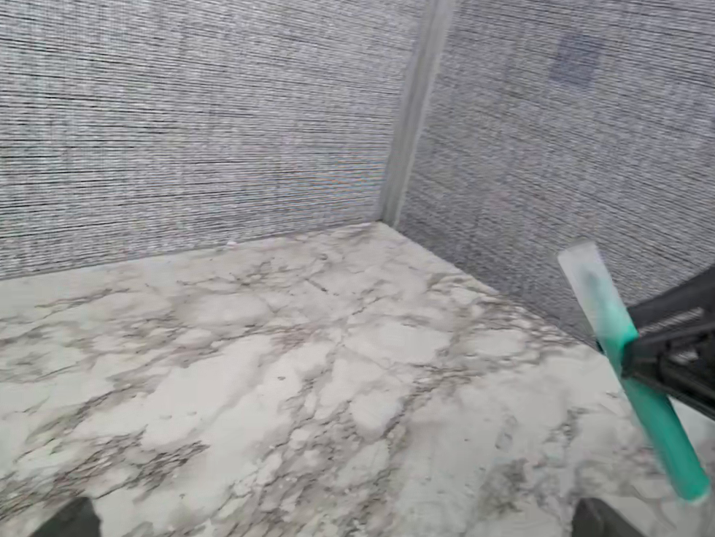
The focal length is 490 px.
[request] For the bare green pen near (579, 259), what's the left/right correction for the gripper?
Options: left 101mm | right 101mm
[reply] right 101mm
[request] To get my fingers lined up with the marble, which way and how far do I move sideways?
Options: left 27mm | right 27mm
[reply] left 27mm
[request] How much does the wrist need to advance for the fingertips to be even with the bare green pen?
Options: 222mm | 111mm
[reply] 111mm
[request] Along the gripper's forward direction, how far do the fingertips have left to the marble?
Options: 1050mm | 293mm | 555mm
[reply] 293mm
